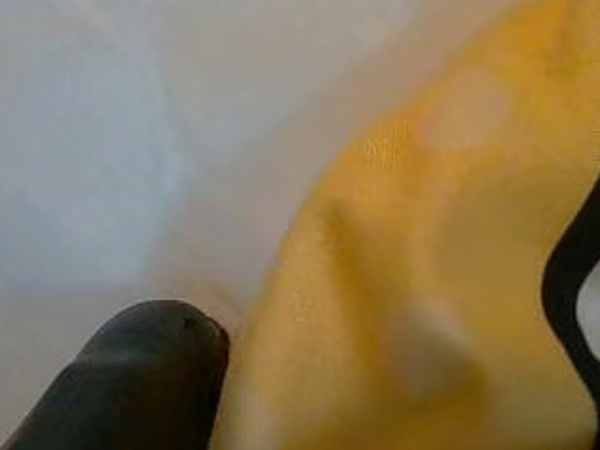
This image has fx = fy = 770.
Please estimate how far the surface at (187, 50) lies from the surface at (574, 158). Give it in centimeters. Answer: Around 5.0 cm.
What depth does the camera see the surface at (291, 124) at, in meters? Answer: Around 0.101 m.
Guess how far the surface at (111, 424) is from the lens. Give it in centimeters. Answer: Around 6.9 cm.
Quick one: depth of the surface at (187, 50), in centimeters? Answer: Around 10.3 cm.
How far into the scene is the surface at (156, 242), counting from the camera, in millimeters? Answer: Around 107 mm.
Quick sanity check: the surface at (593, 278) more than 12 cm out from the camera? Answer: No.
